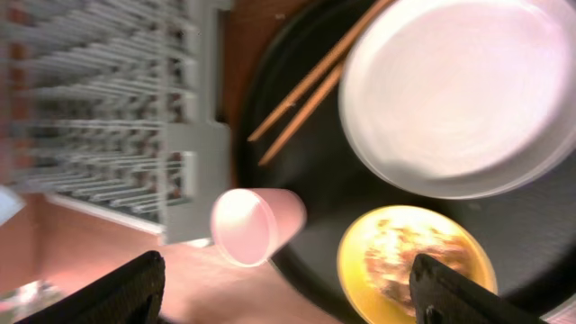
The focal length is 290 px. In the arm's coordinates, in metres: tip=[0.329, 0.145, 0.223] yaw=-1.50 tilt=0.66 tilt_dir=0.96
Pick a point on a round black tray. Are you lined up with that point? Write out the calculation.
Round black tray: pixel (520, 221)
Spot straight below the gripper: (405, 190)
Offset right in the picture ≈ 0.092 m
Offset up in the picture ≈ -0.021 m
Picture right, in the arm's axes = (cos(yaw), sin(yaw)) = (cos(-1.50), sin(-1.50)) = (0.071, -0.997)
Picture up, in the arm's axes = (-sin(yaw), cos(yaw)) = (0.997, 0.071)
Move = offset right × picture right + offset up × picture up = 0.092 × (0.071, -0.997) + (-0.021) × (0.997, 0.071) = (-0.014, -0.093) m
Target = tip + move = (0.329, 0.145) + (-0.014, -0.093) = (0.315, 0.052) m
Length of the move = √((-0.014)² + (-0.093)²) = 0.094 m
Lined up (within 0.02 m)? 0.094 ≥ 0.02, so no
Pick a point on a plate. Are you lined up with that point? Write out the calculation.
Plate: pixel (459, 84)
Spot straight below the gripper: (405, 190)
Offset right in the picture ≈ 0.045 m
Offset up in the picture ≈ 0.099 m
Picture right, in the arm's axes = (cos(yaw), sin(yaw)) = (cos(-1.50), sin(-1.50)) = (0.071, -0.997)
Picture up, in the arm's axes = (-sin(yaw), cos(yaw)) = (0.997, 0.071)
Move = offset right × picture right + offset up × picture up = 0.045 × (0.071, -0.997) + 0.099 × (0.997, 0.071) = (0.102, -0.038) m
Target = tip + move = (0.329, 0.145) + (0.102, -0.038) = (0.431, 0.107) m
Length of the move = √(0.102² + (-0.038)²) = 0.109 m
Lined up (within 0.02 m)? 0.109 ≥ 0.02, so no
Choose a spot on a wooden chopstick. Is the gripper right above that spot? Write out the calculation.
Wooden chopstick: pixel (330, 80)
Spot straight below the gripper: (405, 190)
Offset right in the picture ≈ -0.078 m
Offset up in the picture ≈ 0.117 m
Picture right, in the arm's axes = (cos(yaw), sin(yaw)) = (cos(-1.50), sin(-1.50)) = (0.071, -0.997)
Picture up, in the arm's axes = (-sin(yaw), cos(yaw)) = (0.997, 0.071)
Move = offset right × picture right + offset up × picture up = -0.078 × (0.071, -0.997) + 0.117 × (0.997, 0.071) = (0.111, 0.086) m
Target = tip + move = (0.329, 0.145) + (0.111, 0.086) = (0.440, 0.231) m
Length of the move = √(0.111² + 0.086²) = 0.140 m
Lined up (within 0.02 m)? 0.140 ≥ 0.02, so no
